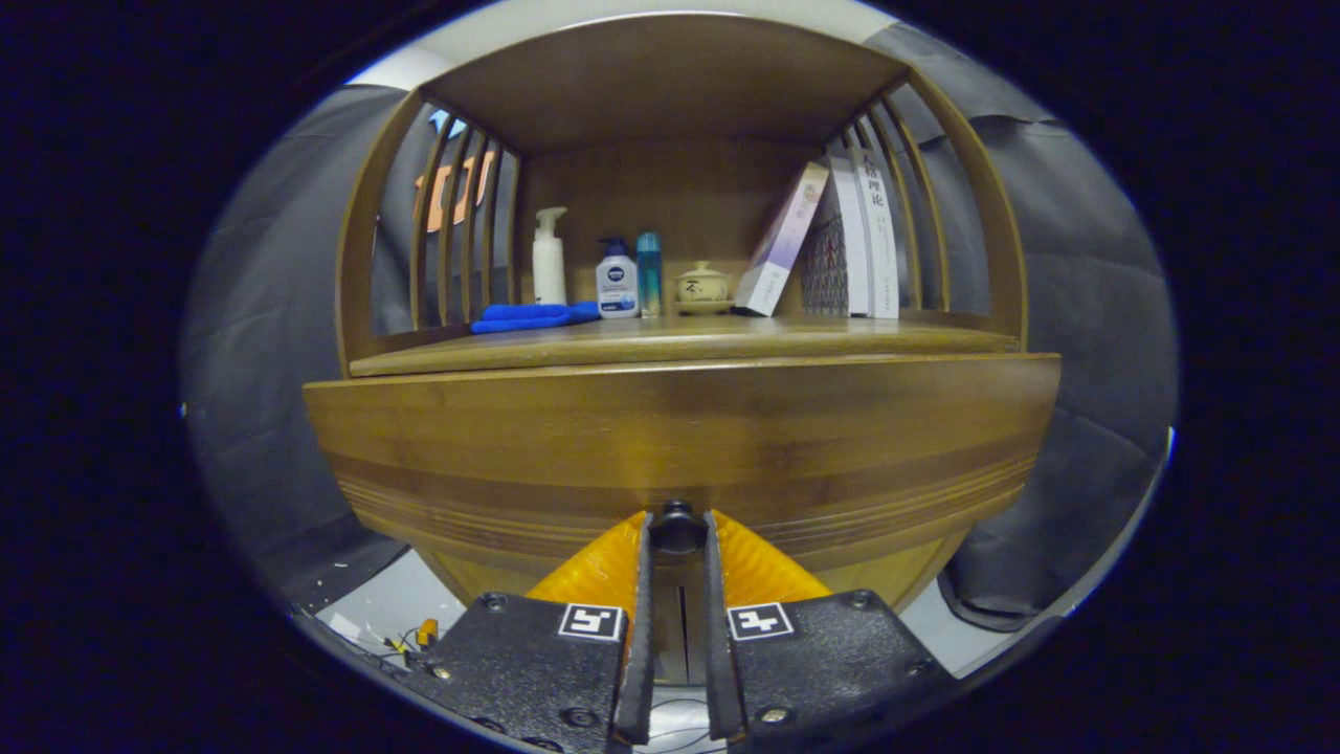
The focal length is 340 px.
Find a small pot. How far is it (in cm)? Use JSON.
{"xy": [705, 284], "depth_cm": 41.7}
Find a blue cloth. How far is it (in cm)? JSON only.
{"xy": [505, 317], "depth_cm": 36.5}
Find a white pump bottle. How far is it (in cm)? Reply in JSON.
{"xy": [546, 252], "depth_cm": 40.5}
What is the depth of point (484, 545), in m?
0.154
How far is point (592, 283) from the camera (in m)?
0.492
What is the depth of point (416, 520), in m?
0.153
